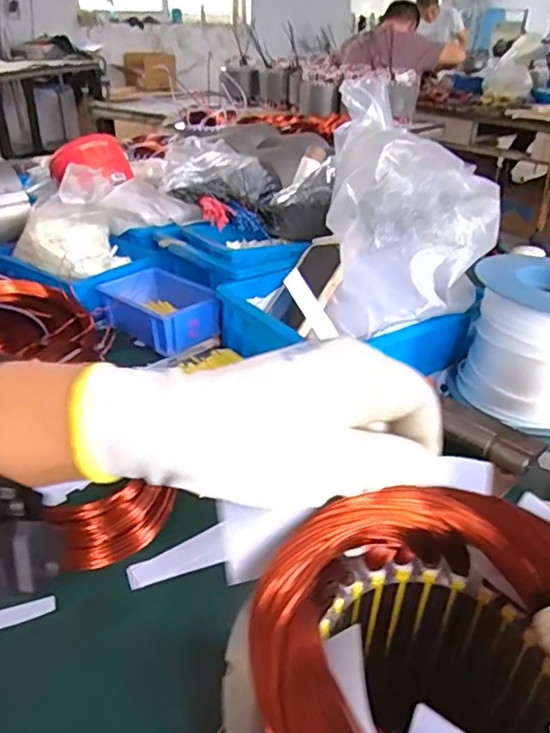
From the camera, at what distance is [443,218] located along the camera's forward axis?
0.58 m

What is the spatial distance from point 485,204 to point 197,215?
0.42m

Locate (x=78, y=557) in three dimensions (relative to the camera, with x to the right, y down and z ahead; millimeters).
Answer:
(-149, 144, 437)

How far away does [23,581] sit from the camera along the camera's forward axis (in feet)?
0.78

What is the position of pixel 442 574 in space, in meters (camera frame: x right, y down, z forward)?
(0.074, 0.092, 0.255)

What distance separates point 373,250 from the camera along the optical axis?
588 mm

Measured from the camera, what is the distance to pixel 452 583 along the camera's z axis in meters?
0.25

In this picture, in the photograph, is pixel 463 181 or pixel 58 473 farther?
pixel 463 181

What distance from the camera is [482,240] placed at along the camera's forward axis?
0.59 metres

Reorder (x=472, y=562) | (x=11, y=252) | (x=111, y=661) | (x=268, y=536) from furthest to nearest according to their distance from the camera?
1. (x=11, y=252)
2. (x=111, y=661)
3. (x=472, y=562)
4. (x=268, y=536)

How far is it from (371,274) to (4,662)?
45.4 centimetres

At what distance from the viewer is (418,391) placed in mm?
240

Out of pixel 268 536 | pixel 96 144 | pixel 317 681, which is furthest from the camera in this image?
pixel 96 144

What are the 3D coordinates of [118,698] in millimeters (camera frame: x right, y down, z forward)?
(-97, 205, 356)

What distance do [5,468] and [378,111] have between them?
68.7 cm

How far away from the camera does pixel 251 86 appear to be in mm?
2270

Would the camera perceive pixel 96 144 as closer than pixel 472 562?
No

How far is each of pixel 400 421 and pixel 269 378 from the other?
0.199 ft

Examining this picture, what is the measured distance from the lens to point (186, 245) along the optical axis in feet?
2.52

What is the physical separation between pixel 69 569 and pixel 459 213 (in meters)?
0.48

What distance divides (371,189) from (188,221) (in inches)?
12.99

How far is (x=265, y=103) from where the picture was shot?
2208 millimetres

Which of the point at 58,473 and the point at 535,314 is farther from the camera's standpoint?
the point at 535,314
